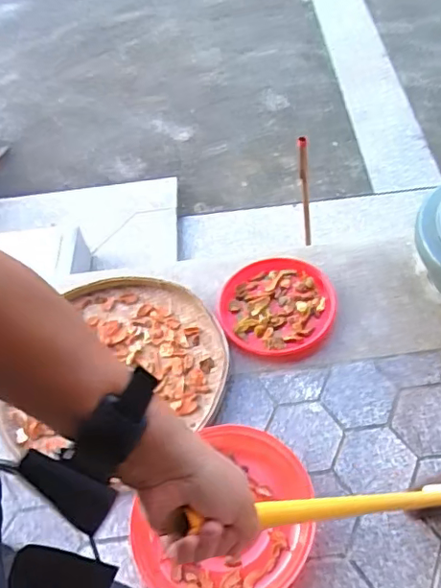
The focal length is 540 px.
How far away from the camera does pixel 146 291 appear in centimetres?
163.0

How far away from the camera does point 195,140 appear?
2713 mm

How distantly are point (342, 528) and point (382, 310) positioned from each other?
600 millimetres

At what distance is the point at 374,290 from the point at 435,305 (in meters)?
0.18

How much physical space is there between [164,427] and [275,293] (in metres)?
1.19

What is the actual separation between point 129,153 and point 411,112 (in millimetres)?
1430

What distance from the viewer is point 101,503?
1.204 feet

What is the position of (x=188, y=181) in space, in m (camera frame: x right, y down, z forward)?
(-0.141, -0.523, 2.563)

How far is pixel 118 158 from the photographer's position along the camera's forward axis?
273.4cm

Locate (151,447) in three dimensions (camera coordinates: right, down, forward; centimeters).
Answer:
(-4.6, 10.6, 37.7)

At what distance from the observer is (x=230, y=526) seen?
395 millimetres

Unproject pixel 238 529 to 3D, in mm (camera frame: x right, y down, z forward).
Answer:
(14, 175, 396)

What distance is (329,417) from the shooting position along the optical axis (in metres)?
1.30

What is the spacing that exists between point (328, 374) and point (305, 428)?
0.529 feet

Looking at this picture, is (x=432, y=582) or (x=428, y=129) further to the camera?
(x=428, y=129)

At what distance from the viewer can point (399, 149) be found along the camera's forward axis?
98.35 inches

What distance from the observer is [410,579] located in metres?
1.05

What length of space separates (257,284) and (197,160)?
1242 mm

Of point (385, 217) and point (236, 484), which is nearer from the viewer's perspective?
point (236, 484)

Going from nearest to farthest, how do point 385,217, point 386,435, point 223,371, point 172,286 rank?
point 386,435 → point 223,371 → point 172,286 → point 385,217

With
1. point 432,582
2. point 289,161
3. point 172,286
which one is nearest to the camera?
point 432,582

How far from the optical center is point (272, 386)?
1369 millimetres

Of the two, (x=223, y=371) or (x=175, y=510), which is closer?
(x=175, y=510)
